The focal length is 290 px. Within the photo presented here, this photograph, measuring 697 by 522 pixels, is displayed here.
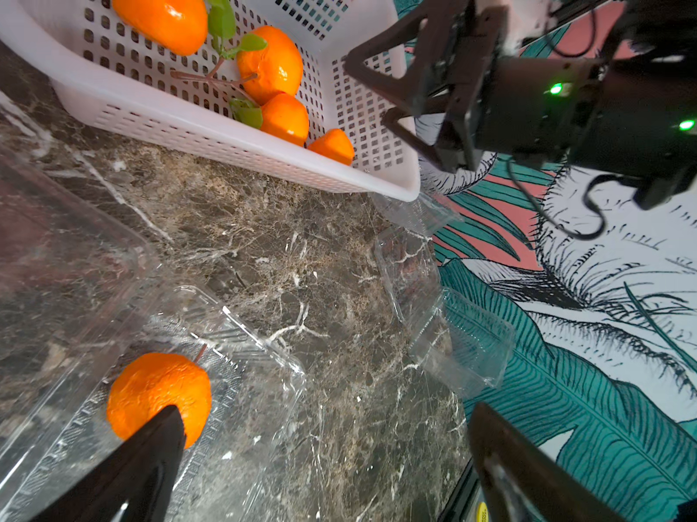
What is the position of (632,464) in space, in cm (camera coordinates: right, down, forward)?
(47.2, 32.0, 54.5)

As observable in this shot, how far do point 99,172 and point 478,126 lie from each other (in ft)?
0.869

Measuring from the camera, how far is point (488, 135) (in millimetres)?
207

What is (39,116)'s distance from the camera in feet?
0.550

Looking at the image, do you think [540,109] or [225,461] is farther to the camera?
[225,461]

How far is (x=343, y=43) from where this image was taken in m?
0.391

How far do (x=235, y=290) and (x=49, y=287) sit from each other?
0.126 metres

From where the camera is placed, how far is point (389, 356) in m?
0.439

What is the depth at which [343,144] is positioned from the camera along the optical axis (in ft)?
1.018

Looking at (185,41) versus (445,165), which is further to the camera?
(445,165)

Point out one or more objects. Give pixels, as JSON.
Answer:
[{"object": "open clear container", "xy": [230, 344]}, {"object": "single orange", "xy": [160, 398]}]

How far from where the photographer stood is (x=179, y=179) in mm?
232

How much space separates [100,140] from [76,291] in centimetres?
10.1

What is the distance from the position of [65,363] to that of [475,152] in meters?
0.306

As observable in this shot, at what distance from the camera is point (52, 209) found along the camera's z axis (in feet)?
0.551

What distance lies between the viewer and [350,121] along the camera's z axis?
0.387 m

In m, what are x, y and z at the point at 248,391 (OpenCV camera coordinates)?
(-0.090, 0.109, 0.257)

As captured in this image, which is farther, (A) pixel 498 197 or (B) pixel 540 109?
(A) pixel 498 197
